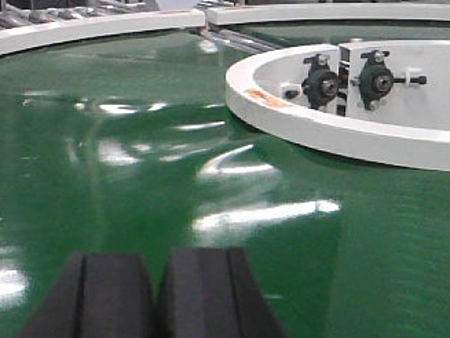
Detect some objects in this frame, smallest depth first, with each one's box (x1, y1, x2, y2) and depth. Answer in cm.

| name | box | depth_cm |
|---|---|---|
| black metal valve | [301, 54, 340, 109] | 112.4 |
| black metal valve | [352, 50, 428, 110] | 116.7 |

